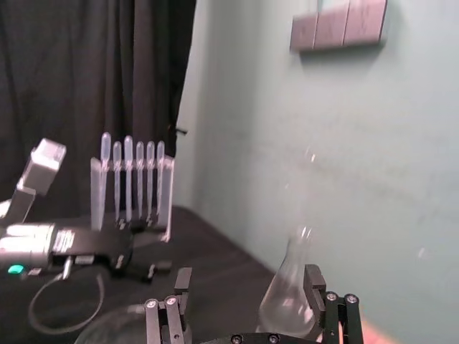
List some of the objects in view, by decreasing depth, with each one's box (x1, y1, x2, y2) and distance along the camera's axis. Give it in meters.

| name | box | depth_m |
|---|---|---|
| black curtain | [0, 0, 196, 221] | 1.047 |
| wall switch box | [290, 14, 318, 50] | 0.781 |
| wall switch box | [313, 6, 348, 49] | 0.712 |
| wall switch box | [344, 0, 387, 45] | 0.641 |

